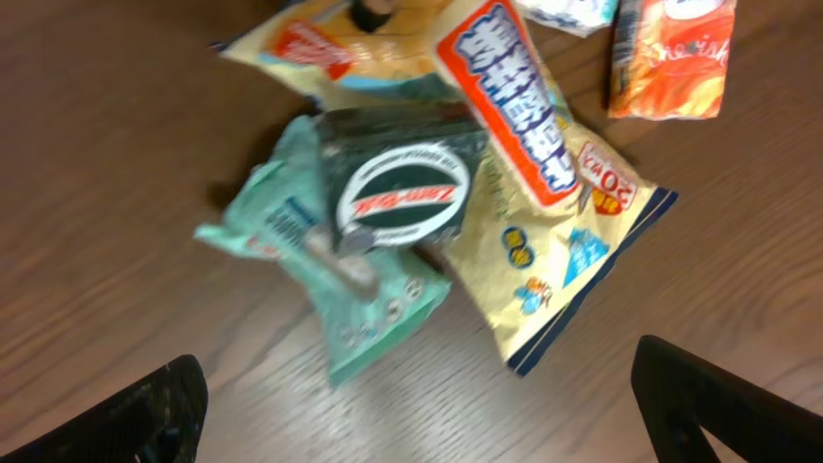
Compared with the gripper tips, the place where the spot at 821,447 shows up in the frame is lower.
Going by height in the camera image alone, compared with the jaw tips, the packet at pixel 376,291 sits higher.
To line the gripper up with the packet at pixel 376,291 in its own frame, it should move 1.7 centimeters to the left and 4.5 centimeters down.
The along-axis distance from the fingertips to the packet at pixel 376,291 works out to 10.7 centimeters.
